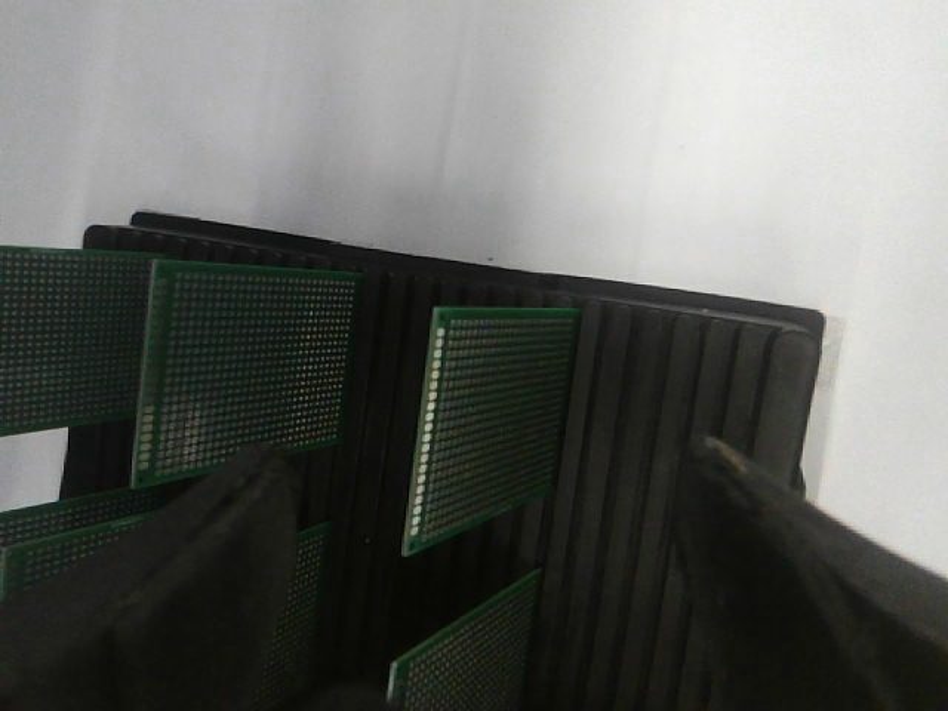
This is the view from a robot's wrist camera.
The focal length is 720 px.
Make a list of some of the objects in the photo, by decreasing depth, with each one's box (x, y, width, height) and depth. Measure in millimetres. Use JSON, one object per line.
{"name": "green perforated circuit board", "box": [253, 523, 76, 188], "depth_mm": 247}
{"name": "green perforated circuit board", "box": [0, 247, 151, 188], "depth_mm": 239}
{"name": "green perforated circuit board", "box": [0, 484, 182, 63], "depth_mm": 233}
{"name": "black ridged rack", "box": [62, 213, 762, 498], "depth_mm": 226}
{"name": "green perforated circuit board", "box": [388, 570, 153, 141], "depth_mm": 214}
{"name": "green perforated circuit board", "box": [133, 262, 227, 225], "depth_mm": 210}
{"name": "green perforated circuit board", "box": [0, 514, 150, 86], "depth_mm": 204}
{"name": "green perforated circuit board", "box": [403, 308, 178, 247], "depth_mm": 196}

